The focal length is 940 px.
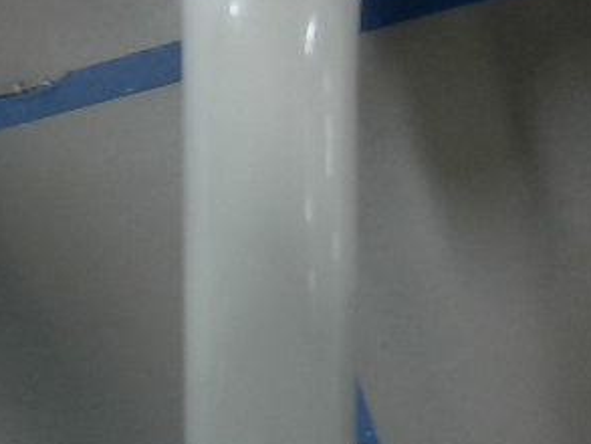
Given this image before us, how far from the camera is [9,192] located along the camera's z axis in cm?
24.7

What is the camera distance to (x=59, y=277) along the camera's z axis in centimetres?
25.7

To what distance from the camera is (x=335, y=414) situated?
4.97 inches

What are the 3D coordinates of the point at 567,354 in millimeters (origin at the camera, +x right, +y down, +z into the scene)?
(65, 32, 238)

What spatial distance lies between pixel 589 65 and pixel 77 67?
0.386 feet

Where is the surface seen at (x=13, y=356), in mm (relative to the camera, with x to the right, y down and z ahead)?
(-84, 40, 274)

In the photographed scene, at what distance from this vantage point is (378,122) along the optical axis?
0.719 feet

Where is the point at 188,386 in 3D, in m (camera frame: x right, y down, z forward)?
(-0.014, 0.022, 0.126)

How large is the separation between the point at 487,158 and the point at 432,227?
2.2cm

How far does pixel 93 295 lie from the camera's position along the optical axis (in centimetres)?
25.8

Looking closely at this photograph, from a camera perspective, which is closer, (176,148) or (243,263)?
(243,263)

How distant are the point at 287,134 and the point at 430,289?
4.98 inches

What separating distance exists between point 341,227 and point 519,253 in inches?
4.52

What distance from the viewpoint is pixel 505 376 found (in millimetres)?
244

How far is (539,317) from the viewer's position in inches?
9.25

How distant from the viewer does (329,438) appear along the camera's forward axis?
0.413ft

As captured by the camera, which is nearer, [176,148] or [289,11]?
[289,11]

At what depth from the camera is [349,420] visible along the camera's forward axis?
0.424 ft

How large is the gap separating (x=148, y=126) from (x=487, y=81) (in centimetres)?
8.1

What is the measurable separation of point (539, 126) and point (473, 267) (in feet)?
0.13
